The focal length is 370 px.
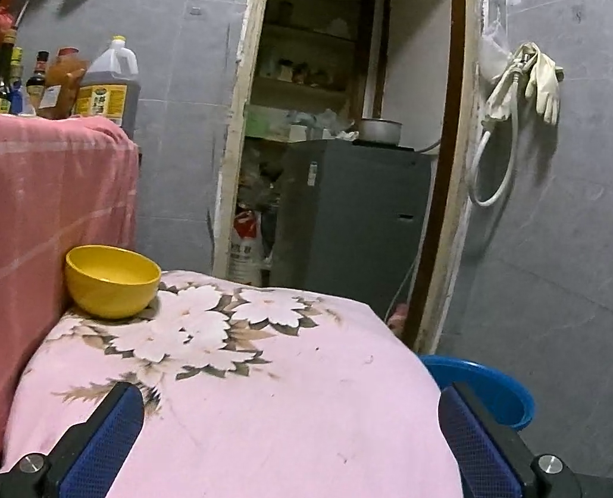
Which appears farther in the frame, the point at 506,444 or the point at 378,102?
the point at 378,102

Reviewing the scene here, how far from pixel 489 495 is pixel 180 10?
104.6 cm

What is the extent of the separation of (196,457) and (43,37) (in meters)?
1.06

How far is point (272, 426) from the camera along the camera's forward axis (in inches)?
11.50

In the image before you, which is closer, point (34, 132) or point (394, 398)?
point (34, 132)

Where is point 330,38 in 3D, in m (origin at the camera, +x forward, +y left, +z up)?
(2.103, -0.168, 1.377)

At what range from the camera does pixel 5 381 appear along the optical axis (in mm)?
242

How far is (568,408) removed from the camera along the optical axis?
707mm

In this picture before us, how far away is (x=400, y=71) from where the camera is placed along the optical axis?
6.018 feet

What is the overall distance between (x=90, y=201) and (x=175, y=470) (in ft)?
1.36

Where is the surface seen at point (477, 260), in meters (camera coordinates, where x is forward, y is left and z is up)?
(1.154, -0.584, -0.029)

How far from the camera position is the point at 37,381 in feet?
0.87

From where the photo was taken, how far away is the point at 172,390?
1.007 ft

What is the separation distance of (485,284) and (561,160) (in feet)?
1.60

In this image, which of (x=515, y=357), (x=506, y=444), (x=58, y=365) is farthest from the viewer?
(x=515, y=357)

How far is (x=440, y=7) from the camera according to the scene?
1.42 m

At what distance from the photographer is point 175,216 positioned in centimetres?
89.1

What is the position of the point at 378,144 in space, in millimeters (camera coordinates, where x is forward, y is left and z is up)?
(1461, -302, 436)

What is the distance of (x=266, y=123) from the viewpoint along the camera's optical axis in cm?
207.0

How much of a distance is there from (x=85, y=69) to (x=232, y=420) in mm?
776

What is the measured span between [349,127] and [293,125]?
1.188ft

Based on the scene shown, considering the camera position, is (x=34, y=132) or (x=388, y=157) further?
(x=388, y=157)

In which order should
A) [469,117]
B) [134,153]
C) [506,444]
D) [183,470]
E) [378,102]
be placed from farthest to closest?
[378,102] → [469,117] → [134,153] → [183,470] → [506,444]
